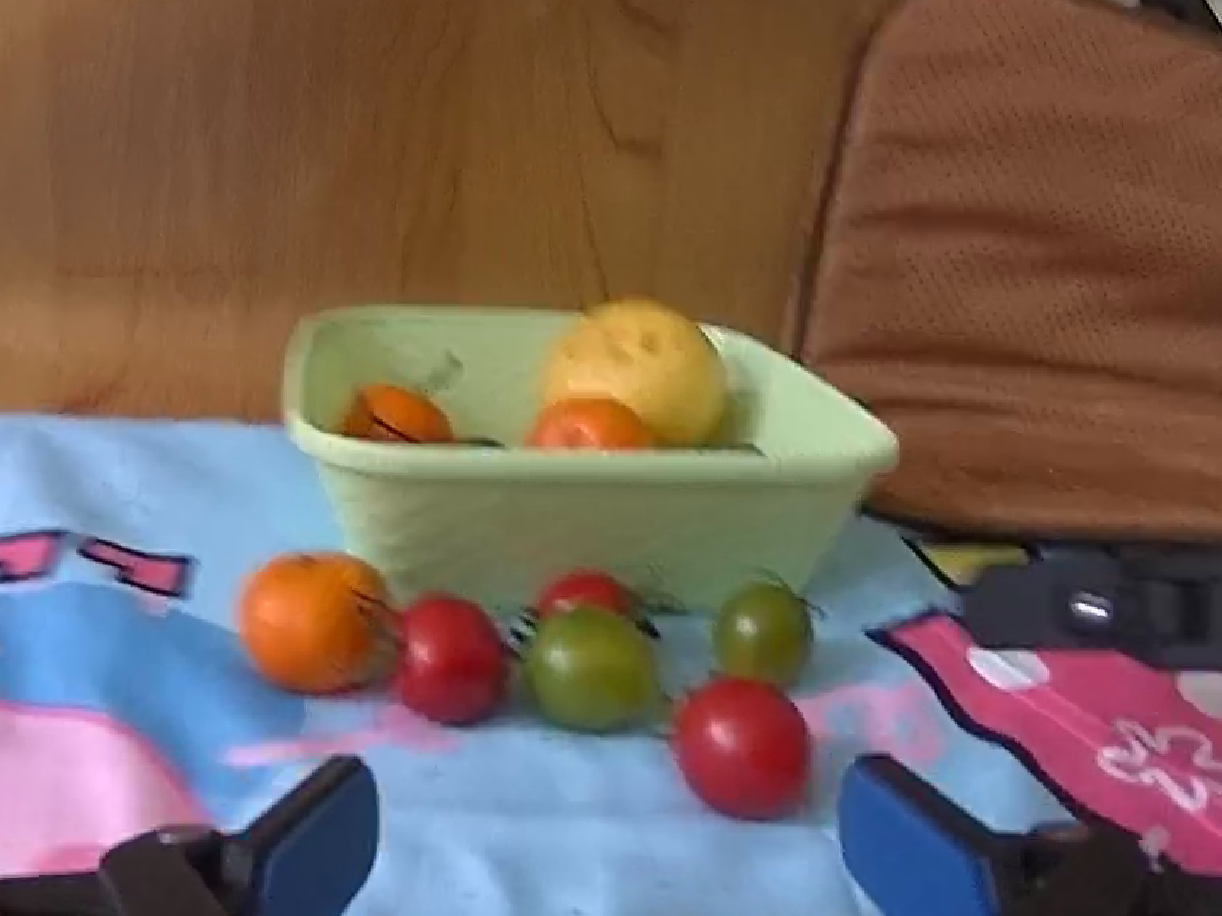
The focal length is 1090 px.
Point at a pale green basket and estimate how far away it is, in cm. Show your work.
Position in the image: (472, 519)
Edges: (307, 453), (885, 471)
Apparent size = √((885 − 307)² + (471 − 453)²) = 578 px
True size ≈ 15.5 cm
Depth = focal length × true size / apparent size = 1090 × 15.5 / 578 = 29.2 cm
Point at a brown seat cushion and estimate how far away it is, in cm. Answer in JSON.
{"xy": [1096, 243], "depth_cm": 48.9}
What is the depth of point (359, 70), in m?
0.409
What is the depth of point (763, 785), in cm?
22.2
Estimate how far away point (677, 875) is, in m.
0.210
